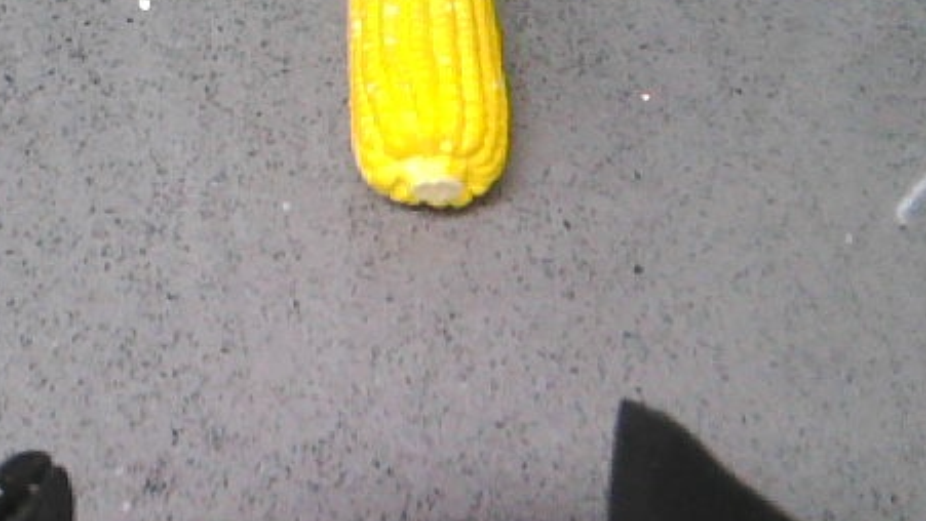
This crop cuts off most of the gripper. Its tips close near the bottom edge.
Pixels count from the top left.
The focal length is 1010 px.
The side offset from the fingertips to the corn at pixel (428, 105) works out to 2.6 cm to the right.
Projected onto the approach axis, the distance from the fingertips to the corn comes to 20.9 cm.
